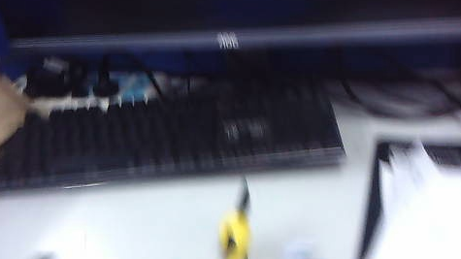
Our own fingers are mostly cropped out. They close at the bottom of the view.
Prompt: Suppose you drive the end effector forward by 20cm. Would you still come up short of the keyboard at x=241, y=127?
(a) Yes
(b) No
Response: a

Prompt: For the next grasp on the keyboard at x=241, y=127, shift left or shift right?
(a) left
(b) right
Response: b

